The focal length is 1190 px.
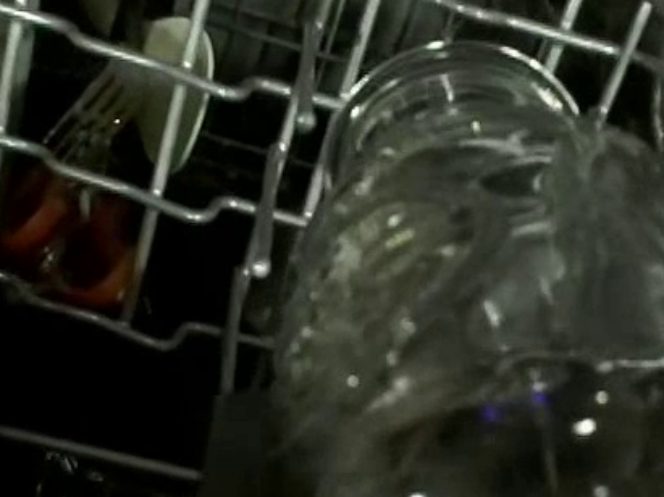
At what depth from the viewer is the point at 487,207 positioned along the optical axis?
0.166m

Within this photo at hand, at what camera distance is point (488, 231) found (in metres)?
0.159

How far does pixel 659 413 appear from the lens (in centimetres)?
12.4

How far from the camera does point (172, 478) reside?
37.5 centimetres

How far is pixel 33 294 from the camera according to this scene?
38.7cm

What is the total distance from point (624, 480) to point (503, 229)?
48mm

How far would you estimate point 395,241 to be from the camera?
16.7 centimetres

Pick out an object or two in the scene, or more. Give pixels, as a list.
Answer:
- glass bottle (580,300)

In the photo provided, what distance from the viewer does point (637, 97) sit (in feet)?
1.247

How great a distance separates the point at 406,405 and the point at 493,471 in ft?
0.044

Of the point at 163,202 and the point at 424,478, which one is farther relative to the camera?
the point at 163,202

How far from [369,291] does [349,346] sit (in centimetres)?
1.2

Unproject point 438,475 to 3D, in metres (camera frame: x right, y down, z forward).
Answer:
(0.011, 0.024, 0.124)

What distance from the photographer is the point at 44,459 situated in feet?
1.202

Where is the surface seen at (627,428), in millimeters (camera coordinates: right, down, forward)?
(31, 19, 123)

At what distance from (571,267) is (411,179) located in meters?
0.043
